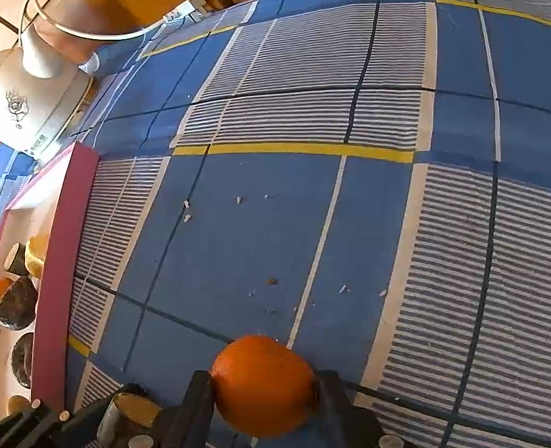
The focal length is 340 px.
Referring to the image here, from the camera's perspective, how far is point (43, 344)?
7.27 inches

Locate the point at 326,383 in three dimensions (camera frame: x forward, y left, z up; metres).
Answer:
(0.103, -0.018, -0.053)

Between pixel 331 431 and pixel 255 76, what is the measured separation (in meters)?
0.234

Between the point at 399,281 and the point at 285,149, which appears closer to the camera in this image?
the point at 399,281

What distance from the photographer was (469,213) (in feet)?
0.428

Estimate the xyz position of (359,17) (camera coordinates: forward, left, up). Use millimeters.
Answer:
(218, -64, 164)

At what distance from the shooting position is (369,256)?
0.469 ft

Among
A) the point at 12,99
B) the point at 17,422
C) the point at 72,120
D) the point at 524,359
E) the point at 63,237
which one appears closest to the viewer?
the point at 524,359

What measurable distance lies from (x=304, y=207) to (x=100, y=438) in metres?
0.155

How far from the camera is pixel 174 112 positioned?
264mm

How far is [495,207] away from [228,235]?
0.137 m

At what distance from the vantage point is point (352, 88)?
190 mm

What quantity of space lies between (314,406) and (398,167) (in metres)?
0.115

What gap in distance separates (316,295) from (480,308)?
0.236 ft

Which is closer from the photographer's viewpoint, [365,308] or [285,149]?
[365,308]

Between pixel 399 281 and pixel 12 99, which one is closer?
pixel 399 281

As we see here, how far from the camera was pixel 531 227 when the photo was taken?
11.5cm

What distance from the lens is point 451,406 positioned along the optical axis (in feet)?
0.328

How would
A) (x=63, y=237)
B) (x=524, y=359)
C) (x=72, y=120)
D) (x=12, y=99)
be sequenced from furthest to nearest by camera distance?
(x=72, y=120)
(x=12, y=99)
(x=63, y=237)
(x=524, y=359)

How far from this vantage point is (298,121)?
0.197 metres

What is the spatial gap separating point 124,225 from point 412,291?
20.0 cm

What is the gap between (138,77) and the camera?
0.341 metres

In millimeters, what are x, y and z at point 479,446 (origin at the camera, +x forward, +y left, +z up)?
(87, -79, -78)
